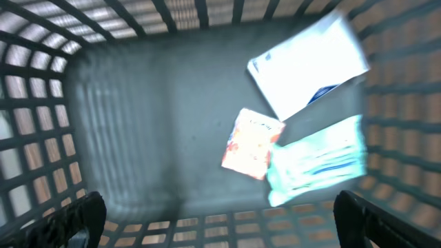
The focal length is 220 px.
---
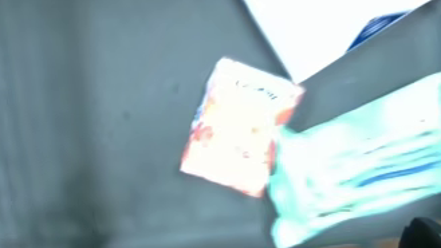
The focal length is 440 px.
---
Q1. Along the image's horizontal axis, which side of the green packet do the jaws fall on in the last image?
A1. Left.

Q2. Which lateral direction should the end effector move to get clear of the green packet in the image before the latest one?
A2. Left.

